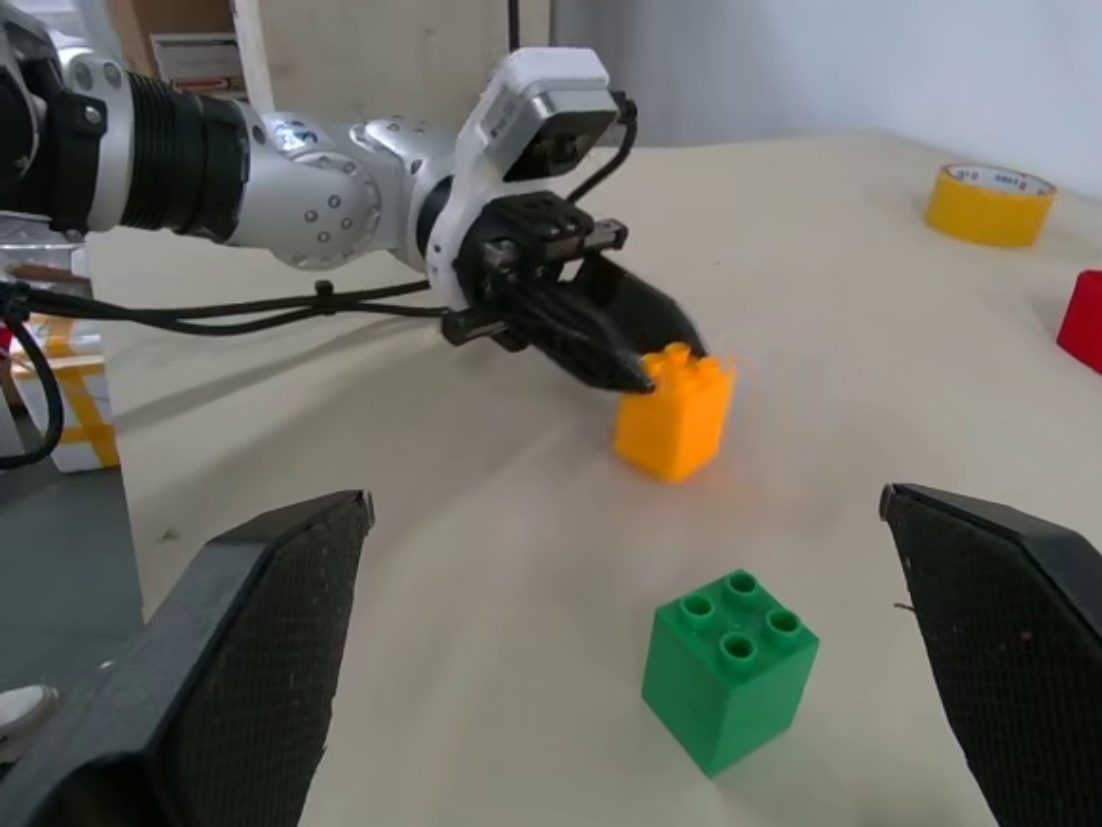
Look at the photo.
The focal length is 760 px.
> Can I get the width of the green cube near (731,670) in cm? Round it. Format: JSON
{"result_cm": 5}
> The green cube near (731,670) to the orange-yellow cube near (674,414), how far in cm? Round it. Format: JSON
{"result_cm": 12}
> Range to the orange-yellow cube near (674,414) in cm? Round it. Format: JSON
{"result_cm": 29}
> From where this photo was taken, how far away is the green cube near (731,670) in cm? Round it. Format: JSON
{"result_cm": 19}
